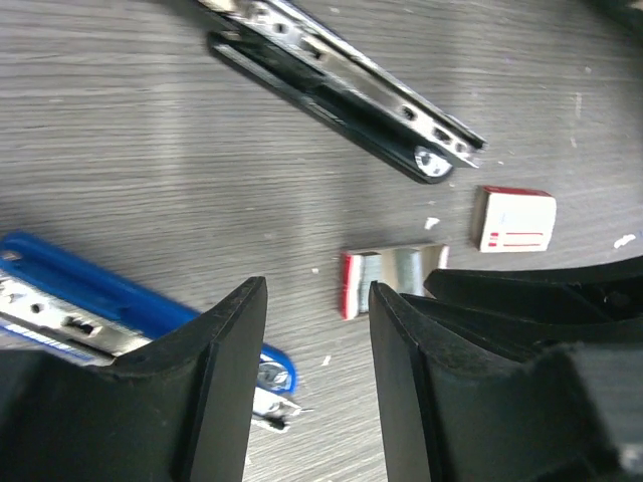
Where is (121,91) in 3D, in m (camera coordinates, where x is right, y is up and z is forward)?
(-0.081, 0.061, 0.158)

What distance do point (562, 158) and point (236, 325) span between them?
0.950ft

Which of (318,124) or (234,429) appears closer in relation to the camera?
(234,429)

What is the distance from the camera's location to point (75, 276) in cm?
15.7

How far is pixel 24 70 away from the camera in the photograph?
143 millimetres

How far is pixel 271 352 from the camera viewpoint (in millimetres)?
211

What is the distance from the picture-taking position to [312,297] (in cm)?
22.1

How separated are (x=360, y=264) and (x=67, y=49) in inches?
6.57

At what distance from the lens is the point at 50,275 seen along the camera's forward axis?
148mm

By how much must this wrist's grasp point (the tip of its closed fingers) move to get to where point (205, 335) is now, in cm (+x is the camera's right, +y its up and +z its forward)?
(-2.4, -0.4, -6.0)

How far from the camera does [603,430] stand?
34mm

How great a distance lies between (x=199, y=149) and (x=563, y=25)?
256mm

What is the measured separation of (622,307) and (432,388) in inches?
4.30

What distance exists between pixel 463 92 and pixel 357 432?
0.225 meters

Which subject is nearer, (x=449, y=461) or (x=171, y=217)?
(x=449, y=461)

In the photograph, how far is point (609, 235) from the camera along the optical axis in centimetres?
34.4

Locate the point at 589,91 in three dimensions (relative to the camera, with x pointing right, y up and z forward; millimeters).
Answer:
(199, 112, 289)

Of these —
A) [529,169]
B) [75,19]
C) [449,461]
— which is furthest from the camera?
[529,169]

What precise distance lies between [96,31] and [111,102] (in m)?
0.026

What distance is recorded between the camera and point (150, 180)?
170 mm

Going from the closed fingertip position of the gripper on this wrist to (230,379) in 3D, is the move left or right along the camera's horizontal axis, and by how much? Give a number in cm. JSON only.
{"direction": "left", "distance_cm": 2.0}

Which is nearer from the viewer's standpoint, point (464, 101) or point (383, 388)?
point (383, 388)

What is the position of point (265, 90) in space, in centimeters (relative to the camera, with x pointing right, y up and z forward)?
(-2.6, 7.1, 18.4)

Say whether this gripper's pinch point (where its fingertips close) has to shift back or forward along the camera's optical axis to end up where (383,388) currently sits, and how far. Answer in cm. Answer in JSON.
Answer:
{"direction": "back", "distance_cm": 2.9}

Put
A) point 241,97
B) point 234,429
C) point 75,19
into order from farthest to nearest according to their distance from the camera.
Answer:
point 241,97 > point 75,19 > point 234,429

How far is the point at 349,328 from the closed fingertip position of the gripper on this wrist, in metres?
0.096

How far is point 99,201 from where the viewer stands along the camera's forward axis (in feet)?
0.537
